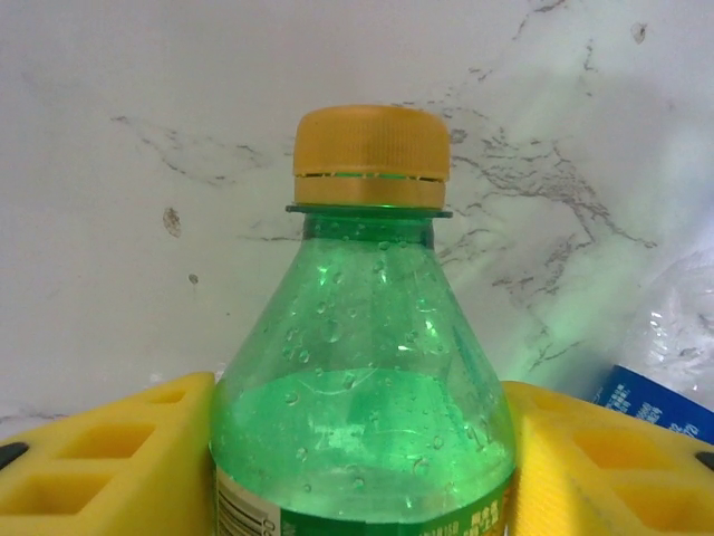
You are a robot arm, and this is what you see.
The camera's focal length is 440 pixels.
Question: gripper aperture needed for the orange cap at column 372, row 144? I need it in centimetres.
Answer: Somewhere near 1.8 centimetres.

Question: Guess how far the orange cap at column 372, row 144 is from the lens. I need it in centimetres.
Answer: 7.7 centimetres.

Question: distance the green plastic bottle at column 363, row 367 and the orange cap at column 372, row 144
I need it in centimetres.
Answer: It's about 3.8 centimetres.

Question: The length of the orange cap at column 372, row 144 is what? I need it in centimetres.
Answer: 3.0 centimetres.

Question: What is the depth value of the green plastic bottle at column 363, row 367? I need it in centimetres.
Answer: Around 7.2 centimetres.

